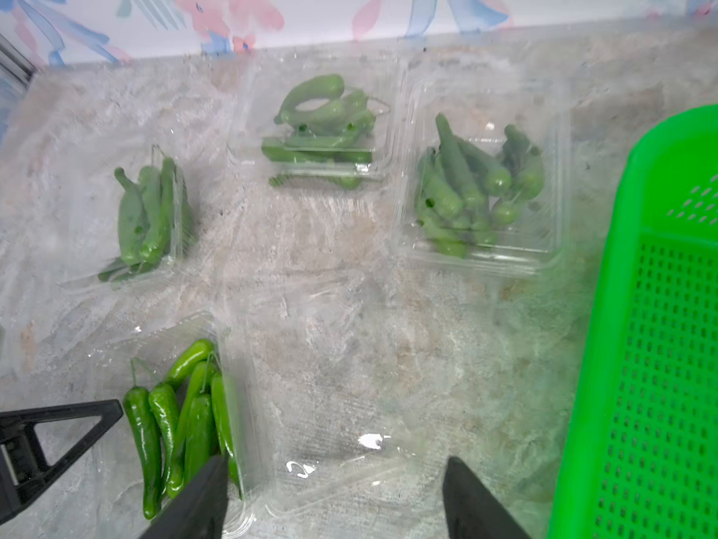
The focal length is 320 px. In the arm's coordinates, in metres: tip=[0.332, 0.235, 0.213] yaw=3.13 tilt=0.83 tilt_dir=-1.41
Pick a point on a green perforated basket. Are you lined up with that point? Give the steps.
Green perforated basket: at (689, 485)
Going straight down, the gripper lands at: (387, 435)
Offset right in the picture ≈ 0.213 m
Offset up in the picture ≈ -0.027 m
Picture right, in the arm's axes = (cos(yaw), sin(yaw)) = (cos(3.13), sin(3.13)) = (-1.000, 0.012)
Picture up, in the arm's axes = (-sin(yaw), cos(yaw)) = (-0.012, -1.000)
Move = offset right * picture right + offset up * picture up = 0.213 * (-1.000, 0.012) + (-0.027) * (-0.012, -1.000) = (-0.213, 0.030) m
Goal = tip + move = (0.332, 0.235) + (-0.213, 0.030) = (0.119, 0.265) m
Distance to move = sqrt((-0.213)^2 + 0.030^2) = 0.215 m
Lined up (within 0.02 m)? 0.215 >= 0.02, so no
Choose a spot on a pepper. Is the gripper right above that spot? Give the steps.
Pepper: at (137, 408)
Going straight down, the gripper lands at: (387, 435)
Offset right in the picture ≈ -0.216 m
Offset up in the picture ≈ 0.019 m
Picture right, in the arm's axes = (cos(yaw), sin(yaw)) = (cos(3.13), sin(3.13)) = (-1.000, 0.012)
Picture up, in the arm's axes = (-sin(yaw), cos(yaw)) = (-0.012, -1.000)
Move = offset right * picture right + offset up * picture up = -0.216 * (-1.000, 0.012) + 0.019 * (-0.012, -1.000) = (0.216, -0.022) m
Goal = tip + move = (0.332, 0.235) + (0.216, -0.022) = (0.548, 0.213) m
Distance to move = sqrt(0.216^2 + (-0.022)^2) = 0.217 m
Lined up (within 0.02 m)? 0.217 >= 0.02, so no
